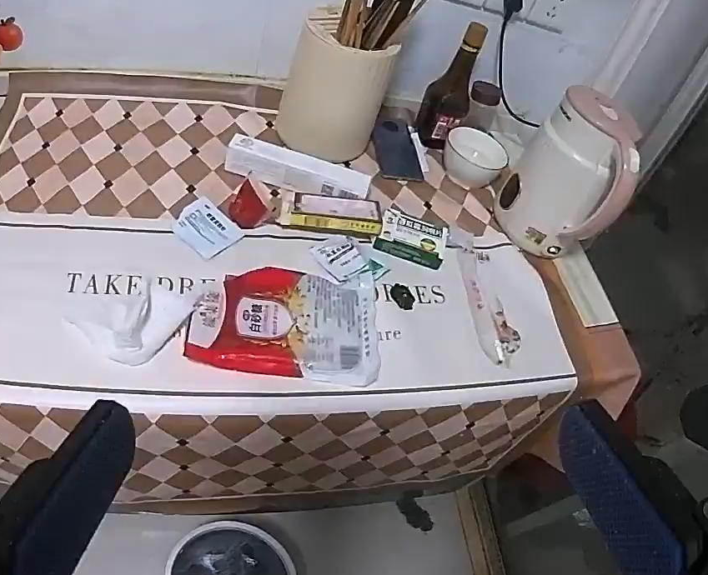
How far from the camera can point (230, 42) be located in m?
0.739

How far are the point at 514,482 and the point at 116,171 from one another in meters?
1.168

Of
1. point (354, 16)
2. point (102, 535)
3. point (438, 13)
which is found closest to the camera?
point (354, 16)

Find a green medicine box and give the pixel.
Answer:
(414, 242)

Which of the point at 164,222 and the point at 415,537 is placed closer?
the point at 164,222

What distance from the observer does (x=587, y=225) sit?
0.668 metres

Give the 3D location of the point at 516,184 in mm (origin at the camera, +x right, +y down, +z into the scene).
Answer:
(250, -155, 748)

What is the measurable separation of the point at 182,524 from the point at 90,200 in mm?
817

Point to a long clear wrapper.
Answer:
(488, 308)

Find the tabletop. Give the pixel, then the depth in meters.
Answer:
(7,344), 0.464 meters

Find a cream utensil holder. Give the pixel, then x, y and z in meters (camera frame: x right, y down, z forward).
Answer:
(337,96), at (-0.023, -0.271, 0.691)

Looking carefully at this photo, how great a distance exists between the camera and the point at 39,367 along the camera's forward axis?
18.26 inches

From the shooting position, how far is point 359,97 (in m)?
0.700

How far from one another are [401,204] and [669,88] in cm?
54.3

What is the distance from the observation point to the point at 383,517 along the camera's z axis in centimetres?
122.1

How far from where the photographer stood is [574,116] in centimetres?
62.2

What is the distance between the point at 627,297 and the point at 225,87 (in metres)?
0.868

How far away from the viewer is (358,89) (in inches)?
27.02

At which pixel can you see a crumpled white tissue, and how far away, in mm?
(133, 324), 521 mm

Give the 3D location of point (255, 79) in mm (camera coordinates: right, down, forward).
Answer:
(-167, -351, 807)

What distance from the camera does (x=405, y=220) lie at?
0.724 metres

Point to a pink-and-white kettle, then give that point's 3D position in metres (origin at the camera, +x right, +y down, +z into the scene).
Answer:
[567, 170], at (0.298, -0.159, 0.655)

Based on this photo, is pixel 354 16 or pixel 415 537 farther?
pixel 415 537
